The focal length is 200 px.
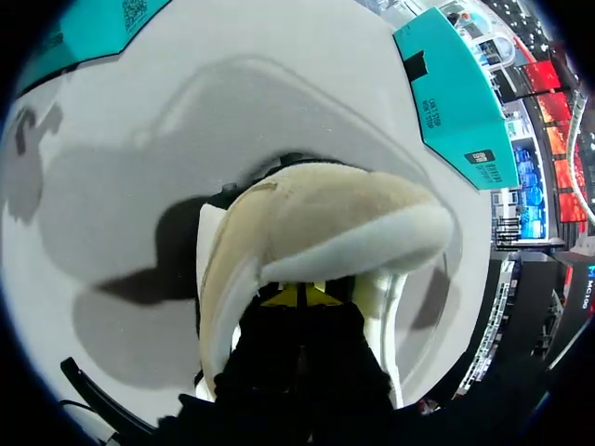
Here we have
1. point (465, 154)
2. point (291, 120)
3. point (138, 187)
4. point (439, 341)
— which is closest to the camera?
point (138, 187)

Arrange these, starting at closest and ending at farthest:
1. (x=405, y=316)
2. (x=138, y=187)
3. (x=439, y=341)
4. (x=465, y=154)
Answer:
(x=138, y=187) < (x=405, y=316) < (x=465, y=154) < (x=439, y=341)

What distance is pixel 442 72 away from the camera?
0.184 metres

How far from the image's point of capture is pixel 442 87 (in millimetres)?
192

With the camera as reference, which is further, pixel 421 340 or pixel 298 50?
pixel 421 340

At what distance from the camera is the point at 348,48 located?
19.2cm

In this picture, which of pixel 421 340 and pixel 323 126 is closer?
pixel 323 126

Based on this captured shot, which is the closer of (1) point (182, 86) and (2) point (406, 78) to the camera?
(1) point (182, 86)

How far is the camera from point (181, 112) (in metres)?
0.115

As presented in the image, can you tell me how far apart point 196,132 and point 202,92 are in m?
0.038

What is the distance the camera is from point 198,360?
0.109 metres

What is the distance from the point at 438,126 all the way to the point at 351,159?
0.170 metres

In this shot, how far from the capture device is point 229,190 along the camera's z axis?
13.0cm

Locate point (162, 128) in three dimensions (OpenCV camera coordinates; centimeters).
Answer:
(-10.3, -6.3, 10.8)

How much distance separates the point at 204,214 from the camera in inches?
4.50

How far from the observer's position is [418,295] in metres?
0.224

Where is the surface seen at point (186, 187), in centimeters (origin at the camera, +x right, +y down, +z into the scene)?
(-7.9, -1.8, 11.8)

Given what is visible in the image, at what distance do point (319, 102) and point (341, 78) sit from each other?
0.057 meters

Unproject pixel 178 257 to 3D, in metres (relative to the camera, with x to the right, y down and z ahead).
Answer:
(-0.083, 0.030, 0.113)

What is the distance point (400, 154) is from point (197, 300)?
25.5cm

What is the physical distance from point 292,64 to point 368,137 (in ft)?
0.364

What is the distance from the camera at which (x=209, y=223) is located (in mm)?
112

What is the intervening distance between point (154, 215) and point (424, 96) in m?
0.369
